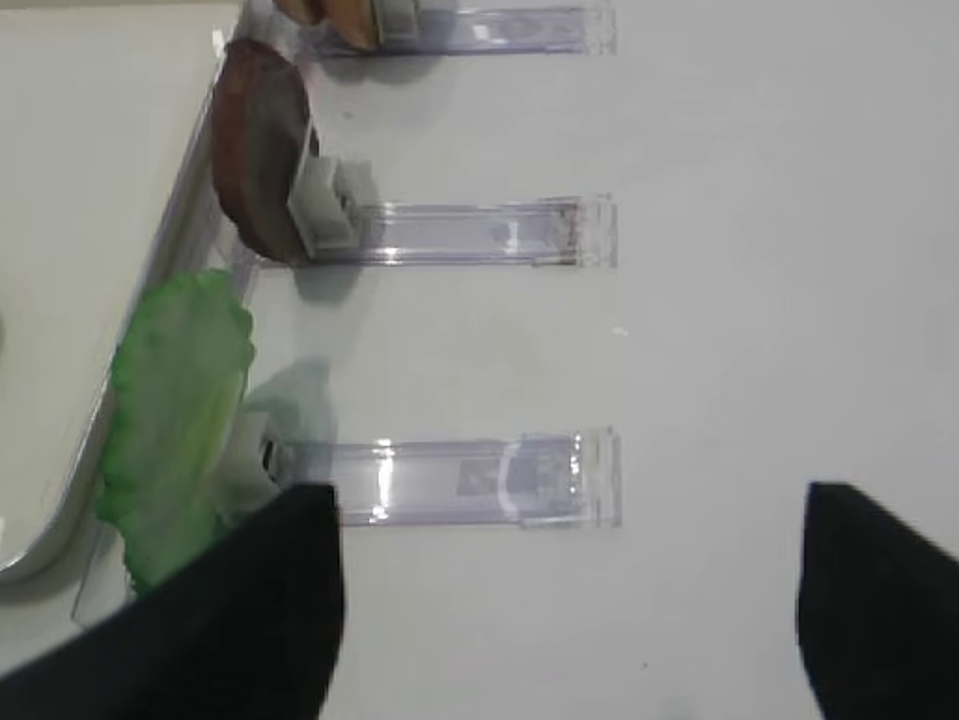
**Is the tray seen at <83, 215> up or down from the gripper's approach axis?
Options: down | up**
down

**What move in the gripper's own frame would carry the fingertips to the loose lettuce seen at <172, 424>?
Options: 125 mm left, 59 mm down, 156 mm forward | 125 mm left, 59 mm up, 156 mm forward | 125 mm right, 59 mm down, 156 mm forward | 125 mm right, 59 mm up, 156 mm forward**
125 mm left, 59 mm down, 156 mm forward

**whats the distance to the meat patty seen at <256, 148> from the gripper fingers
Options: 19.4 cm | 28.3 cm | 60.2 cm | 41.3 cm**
28.3 cm

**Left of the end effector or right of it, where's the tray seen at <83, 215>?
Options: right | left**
left

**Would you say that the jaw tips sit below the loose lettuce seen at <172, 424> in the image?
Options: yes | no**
yes

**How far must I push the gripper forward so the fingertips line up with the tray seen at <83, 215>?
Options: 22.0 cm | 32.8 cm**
32.8 cm

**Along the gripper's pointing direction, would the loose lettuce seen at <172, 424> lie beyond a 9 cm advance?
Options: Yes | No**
Yes

